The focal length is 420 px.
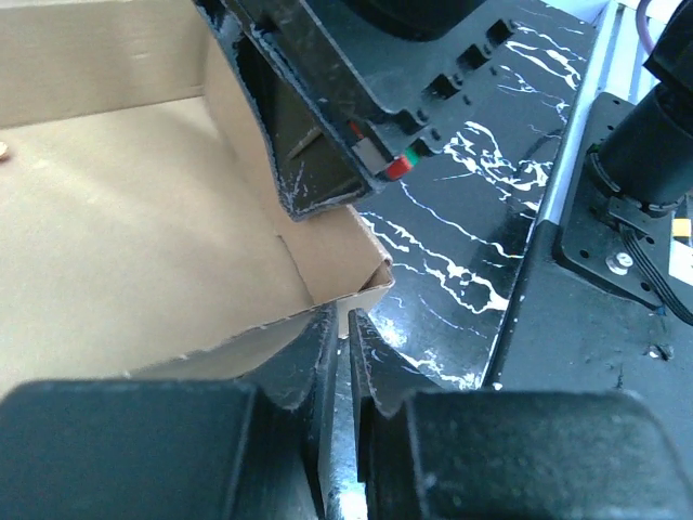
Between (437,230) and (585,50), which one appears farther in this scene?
(585,50)

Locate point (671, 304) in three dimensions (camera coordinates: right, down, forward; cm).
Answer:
(19.2, 2.4, 24.8)

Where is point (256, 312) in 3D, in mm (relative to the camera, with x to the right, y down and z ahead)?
(-44, 23, 203)

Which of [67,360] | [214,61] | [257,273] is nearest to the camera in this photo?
[67,360]

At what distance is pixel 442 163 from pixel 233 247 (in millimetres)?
151

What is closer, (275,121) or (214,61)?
(275,121)

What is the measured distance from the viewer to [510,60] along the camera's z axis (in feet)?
1.207

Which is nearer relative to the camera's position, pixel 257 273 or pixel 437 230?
pixel 257 273

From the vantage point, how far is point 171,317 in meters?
0.192

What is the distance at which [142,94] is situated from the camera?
0.808 ft

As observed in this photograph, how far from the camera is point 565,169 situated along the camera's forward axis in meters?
0.304

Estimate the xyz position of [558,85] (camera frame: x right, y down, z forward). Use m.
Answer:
(0.182, -0.155, 0.363)

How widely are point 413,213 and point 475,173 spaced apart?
0.208 feet

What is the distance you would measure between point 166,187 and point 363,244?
12.6cm

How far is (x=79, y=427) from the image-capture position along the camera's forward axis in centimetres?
3.5

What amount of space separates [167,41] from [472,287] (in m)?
0.217

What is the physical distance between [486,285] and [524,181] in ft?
0.319

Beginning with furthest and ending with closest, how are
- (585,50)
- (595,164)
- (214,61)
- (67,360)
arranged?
(585,50) > (595,164) > (214,61) > (67,360)

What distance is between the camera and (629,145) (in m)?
0.267

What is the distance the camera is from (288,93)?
13.6 centimetres

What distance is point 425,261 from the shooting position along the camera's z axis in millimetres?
239

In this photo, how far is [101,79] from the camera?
8.95 inches

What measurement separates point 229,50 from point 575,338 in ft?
0.714
